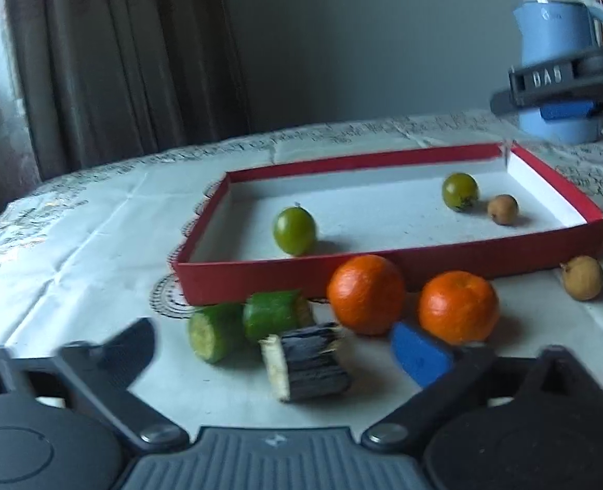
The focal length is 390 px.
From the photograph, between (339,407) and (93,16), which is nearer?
(339,407)

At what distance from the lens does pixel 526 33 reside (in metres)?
0.474

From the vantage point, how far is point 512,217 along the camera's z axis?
0.284m

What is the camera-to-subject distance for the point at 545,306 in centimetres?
20.6

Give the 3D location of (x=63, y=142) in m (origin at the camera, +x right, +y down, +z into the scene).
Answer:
(-0.527, -0.226, 0.722)

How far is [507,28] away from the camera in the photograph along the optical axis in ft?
3.086

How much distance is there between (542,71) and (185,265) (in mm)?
243

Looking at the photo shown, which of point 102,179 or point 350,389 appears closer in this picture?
point 350,389

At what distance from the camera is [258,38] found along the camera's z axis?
1.214 metres

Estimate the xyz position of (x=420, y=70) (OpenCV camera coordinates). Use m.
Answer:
(0.391, -0.551, 1.114)

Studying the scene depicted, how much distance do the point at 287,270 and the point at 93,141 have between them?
0.742 m

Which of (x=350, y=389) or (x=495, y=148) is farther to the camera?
(x=495, y=148)

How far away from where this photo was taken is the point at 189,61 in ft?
3.684

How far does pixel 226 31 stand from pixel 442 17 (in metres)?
0.744

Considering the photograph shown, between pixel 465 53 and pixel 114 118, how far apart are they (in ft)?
3.425

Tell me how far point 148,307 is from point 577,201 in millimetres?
347

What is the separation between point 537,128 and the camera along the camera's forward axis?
1.683ft

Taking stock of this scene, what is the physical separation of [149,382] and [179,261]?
0.281 feet

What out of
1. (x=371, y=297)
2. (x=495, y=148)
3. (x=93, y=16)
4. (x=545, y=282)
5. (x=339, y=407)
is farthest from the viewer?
(x=93, y=16)

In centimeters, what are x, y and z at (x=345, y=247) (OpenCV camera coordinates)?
(3.4, 0.2, 29.9)

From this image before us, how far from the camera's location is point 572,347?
0.172 metres

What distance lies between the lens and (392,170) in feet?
1.289

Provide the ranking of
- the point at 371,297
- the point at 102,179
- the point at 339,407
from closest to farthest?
the point at 339,407
the point at 371,297
the point at 102,179
